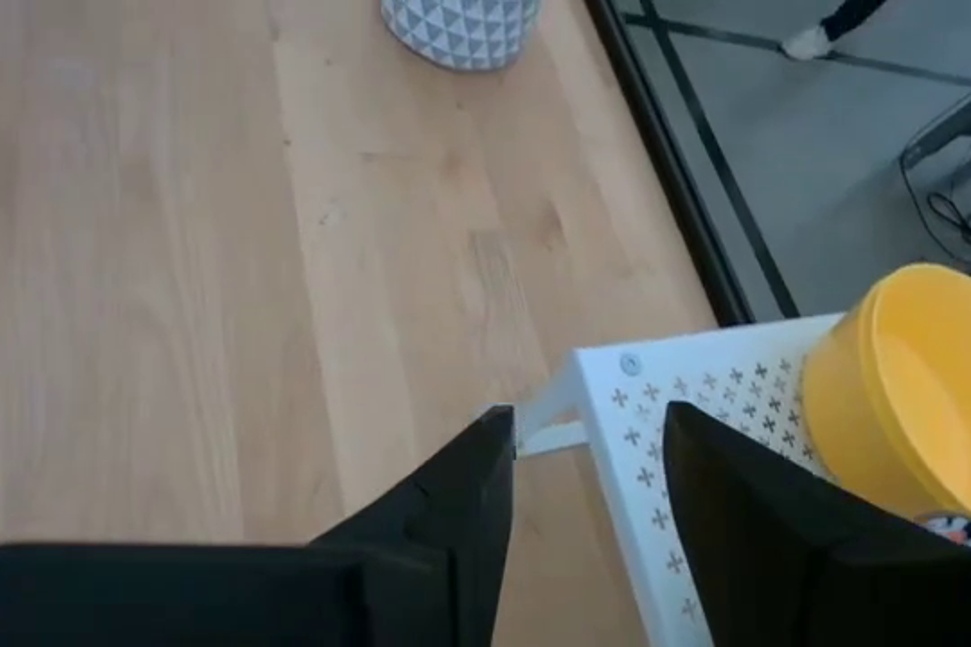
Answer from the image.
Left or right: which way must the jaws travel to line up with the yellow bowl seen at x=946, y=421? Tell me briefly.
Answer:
I'm going with right.
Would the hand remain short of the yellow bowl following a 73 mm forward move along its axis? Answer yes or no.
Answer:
yes
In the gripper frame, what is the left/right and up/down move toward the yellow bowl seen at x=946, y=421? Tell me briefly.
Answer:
Shift 194 mm right and 87 mm down.
